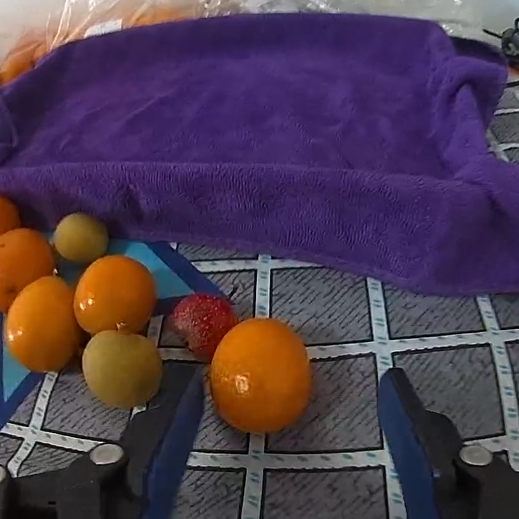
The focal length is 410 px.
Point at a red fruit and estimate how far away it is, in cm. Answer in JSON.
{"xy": [200, 319], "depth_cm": 13.3}
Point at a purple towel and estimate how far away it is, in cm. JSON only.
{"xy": [328, 140], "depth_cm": 20.2}
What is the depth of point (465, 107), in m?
0.172
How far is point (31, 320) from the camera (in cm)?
12.6
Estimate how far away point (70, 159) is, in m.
0.220
